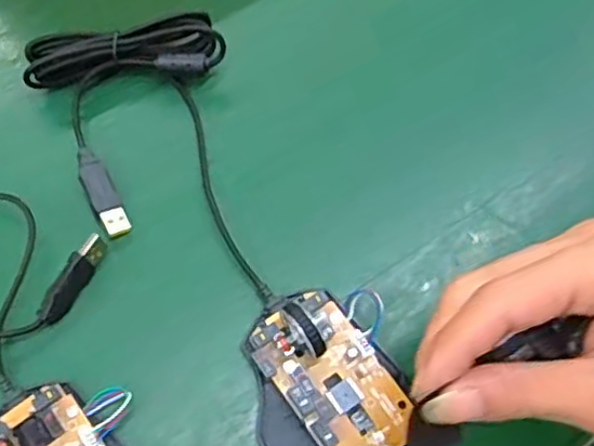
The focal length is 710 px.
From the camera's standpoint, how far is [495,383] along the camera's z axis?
26.4 cm

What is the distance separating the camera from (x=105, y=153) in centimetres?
36.0

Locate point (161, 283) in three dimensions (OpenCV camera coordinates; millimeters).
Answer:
(-67, 30, 339)

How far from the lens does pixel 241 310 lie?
33.2cm

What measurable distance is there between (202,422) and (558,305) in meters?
0.156

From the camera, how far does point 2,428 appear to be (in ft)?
0.952

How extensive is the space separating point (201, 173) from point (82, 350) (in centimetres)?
10.5

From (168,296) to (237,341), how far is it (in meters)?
0.041

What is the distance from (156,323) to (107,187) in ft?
0.235

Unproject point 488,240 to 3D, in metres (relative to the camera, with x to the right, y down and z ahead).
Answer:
(0.090, 0.009, 0.360)

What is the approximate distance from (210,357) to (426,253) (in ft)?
0.381

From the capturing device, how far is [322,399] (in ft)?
1.020

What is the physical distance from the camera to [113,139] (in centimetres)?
36.3

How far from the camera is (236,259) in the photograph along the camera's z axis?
33.8 cm

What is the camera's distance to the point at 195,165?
13.94 inches

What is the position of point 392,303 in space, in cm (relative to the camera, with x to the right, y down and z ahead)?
(4.3, 3.8, 34.0)

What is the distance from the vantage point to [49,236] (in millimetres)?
346
